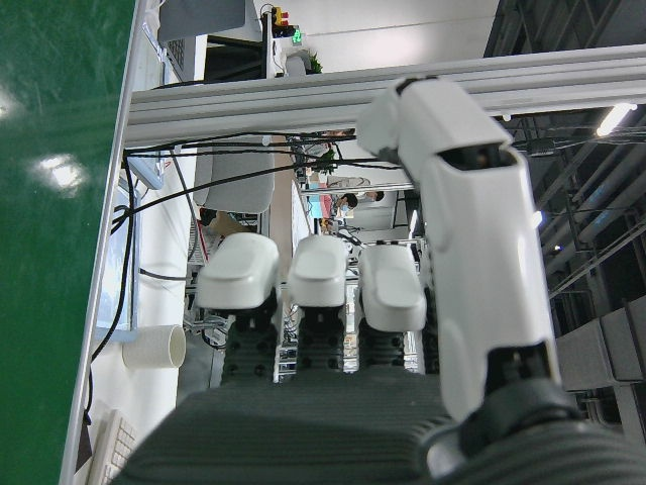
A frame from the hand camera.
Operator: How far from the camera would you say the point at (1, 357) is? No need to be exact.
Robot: It's roughly 23 centimetres from the lens.
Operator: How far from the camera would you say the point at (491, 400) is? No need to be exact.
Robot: It's roughly 8 centimetres from the lens.
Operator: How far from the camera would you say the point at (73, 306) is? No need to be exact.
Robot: It's roughly 29 centimetres from the lens.
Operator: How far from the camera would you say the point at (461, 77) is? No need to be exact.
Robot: It's roughly 48 centimetres from the lens.
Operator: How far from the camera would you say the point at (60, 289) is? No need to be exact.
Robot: It's roughly 28 centimetres from the lens.
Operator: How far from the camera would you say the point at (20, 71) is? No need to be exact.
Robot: It's roughly 26 centimetres from the lens.
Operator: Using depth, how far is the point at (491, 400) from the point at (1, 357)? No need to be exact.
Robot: Around 24 centimetres.
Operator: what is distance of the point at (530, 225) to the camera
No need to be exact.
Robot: It's about 9 centimetres away.
